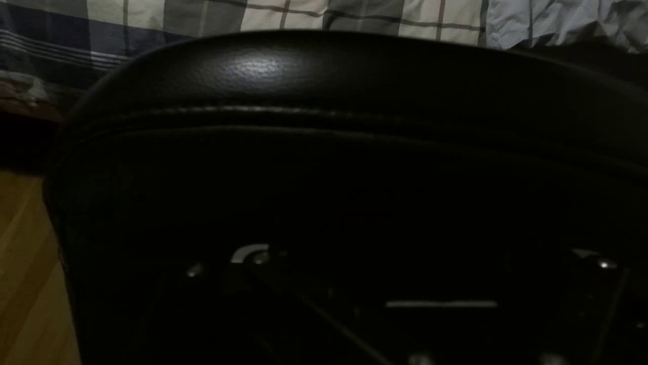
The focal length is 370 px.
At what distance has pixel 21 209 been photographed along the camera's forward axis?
1120mm

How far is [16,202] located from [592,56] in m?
1.513

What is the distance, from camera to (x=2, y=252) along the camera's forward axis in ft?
3.496

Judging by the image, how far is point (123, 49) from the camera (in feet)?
2.450

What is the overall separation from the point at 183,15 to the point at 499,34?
585 mm

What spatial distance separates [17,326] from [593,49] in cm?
147.8

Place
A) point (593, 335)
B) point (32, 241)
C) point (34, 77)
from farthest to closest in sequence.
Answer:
point (32, 241), point (34, 77), point (593, 335)

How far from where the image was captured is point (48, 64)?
2.612 ft

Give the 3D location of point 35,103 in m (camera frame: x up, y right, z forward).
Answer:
(0.194, -0.697, 0.891)

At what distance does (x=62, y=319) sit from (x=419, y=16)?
3.836 ft

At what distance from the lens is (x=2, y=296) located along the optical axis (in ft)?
3.339

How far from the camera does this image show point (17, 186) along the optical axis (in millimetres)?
1147

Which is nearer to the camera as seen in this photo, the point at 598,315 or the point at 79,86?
the point at 598,315

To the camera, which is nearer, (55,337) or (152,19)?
(152,19)

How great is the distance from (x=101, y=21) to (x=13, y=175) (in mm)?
762

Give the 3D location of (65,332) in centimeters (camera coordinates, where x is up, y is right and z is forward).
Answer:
(-39.9, -70.2, 99.8)

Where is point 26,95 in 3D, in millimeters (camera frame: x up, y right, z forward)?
(208, -703, 872)

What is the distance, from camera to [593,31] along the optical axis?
0.654 metres

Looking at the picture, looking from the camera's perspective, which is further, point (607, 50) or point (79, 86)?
point (79, 86)

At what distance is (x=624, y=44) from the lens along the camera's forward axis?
660mm

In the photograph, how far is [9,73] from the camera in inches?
32.55

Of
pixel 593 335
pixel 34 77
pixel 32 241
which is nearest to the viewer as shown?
pixel 593 335

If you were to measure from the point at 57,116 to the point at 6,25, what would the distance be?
0.236 meters
